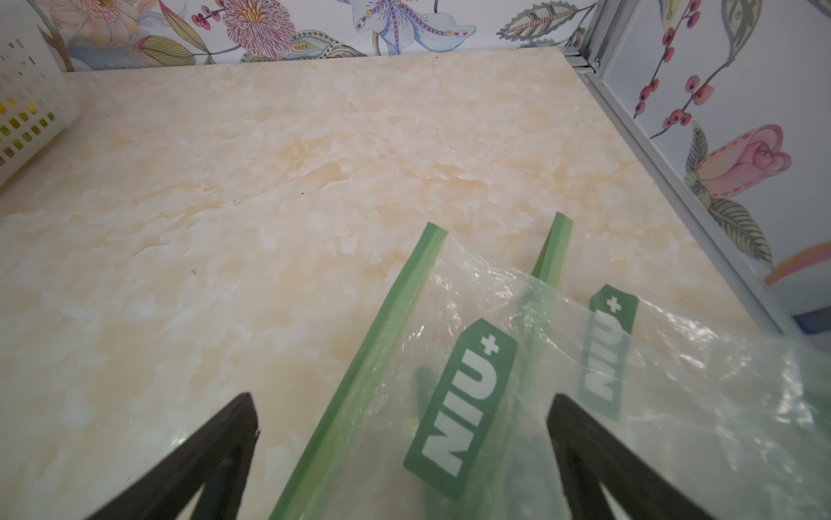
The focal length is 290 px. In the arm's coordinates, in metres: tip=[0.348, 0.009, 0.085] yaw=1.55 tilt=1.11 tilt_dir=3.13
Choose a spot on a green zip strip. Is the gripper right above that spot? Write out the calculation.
Green zip strip: pixel (333, 434)
Spot straight below the gripper: (410, 440)
Offset right in the picture ~ -0.041 m
Offset up in the picture ~ 0.002 m
Picture right, in the arm's axes = (cos(yaw), sin(yaw)) = (cos(1.55), sin(1.55)) = (0.021, 1.000)
Picture up, in the arm's axes = (-sin(yaw), cos(yaw)) = (-1.000, 0.021)
Move = offset right * picture right + offset up * picture up = -0.041 * (0.021, 1.000) + 0.002 * (-1.000, 0.021) = (-0.003, -0.041) m
Target = tip + move = (0.348, 0.009) + (-0.003, -0.041) = (0.345, -0.032) m
Distance to move = sqrt((-0.003)**2 + (-0.041)**2) = 0.041 m
Lined up (within 0.02 m)? 0.041 >= 0.02, so no
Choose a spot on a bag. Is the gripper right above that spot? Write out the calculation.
Bag: pixel (394, 427)
Spot straight below the gripper: (410, 440)
Offset right in the picture ~ -0.009 m
Offset up in the picture ~ 0.005 m
Picture right, in the arm's axes = (cos(yaw), sin(yaw)) = (cos(1.55), sin(1.55)) = (0.021, 1.000)
Picture up, in the arm's axes = (-sin(yaw), cos(yaw)) = (-1.000, 0.021)
Move = offset right * picture right + offset up * picture up = -0.009 * (0.021, 1.000) + 0.005 * (-1.000, 0.021) = (-0.005, -0.009) m
Target = tip + move = (0.348, 0.009) + (-0.005, -0.009) = (0.343, 0.000) m
Distance to move = sqrt((-0.005)**2 + (-0.009)**2) = 0.010 m
Lined up (within 0.02 m)? 0.010 < 0.02, so yes
